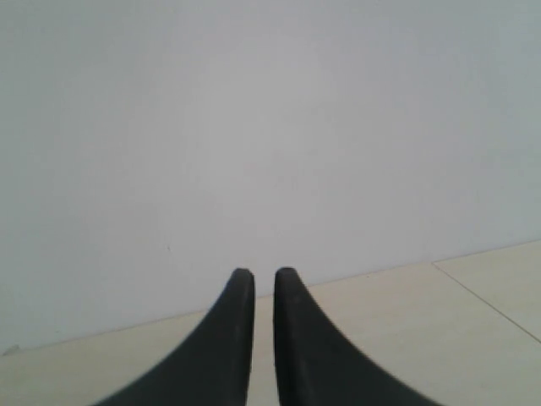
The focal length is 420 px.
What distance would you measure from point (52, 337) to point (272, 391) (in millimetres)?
306

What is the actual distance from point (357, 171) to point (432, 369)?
25.4cm

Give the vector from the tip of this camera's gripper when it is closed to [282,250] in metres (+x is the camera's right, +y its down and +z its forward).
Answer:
(0.019, 0.059, 0.460)

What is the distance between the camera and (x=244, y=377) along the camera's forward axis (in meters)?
0.08

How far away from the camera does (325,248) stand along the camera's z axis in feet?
1.95

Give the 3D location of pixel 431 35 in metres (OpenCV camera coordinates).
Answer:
(0.205, -0.190, 0.532)

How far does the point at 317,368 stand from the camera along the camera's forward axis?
7.0 centimetres

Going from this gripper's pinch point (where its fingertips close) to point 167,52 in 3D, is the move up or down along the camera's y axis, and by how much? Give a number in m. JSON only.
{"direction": "up", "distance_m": 0.182}

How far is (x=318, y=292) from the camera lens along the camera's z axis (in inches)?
23.75

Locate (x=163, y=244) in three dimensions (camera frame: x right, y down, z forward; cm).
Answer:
(-13.7, 7.7, 54.0)

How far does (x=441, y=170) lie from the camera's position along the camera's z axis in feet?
1.96

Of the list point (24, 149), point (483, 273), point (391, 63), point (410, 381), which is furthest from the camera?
point (483, 273)

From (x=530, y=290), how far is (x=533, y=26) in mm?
348

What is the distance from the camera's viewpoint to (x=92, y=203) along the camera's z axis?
1.662 feet

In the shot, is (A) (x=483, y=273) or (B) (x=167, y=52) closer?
(B) (x=167, y=52)

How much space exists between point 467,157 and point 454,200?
6.6cm

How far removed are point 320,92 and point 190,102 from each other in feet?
0.53

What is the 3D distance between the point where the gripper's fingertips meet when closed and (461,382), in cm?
38.2

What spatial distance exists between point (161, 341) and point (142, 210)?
17.0 centimetres

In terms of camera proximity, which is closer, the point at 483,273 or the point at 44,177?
the point at 44,177

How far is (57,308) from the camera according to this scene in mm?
535

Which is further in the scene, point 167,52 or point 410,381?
point 167,52

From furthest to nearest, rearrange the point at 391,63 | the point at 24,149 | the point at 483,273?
the point at 483,273 → the point at 391,63 → the point at 24,149

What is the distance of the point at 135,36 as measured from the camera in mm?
462

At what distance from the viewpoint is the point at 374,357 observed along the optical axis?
459 millimetres

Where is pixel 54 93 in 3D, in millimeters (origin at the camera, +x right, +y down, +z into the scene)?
(-236, -101, 462)

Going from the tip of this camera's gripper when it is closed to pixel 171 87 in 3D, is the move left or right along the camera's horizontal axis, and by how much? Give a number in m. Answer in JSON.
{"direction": "left", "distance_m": 0.114}
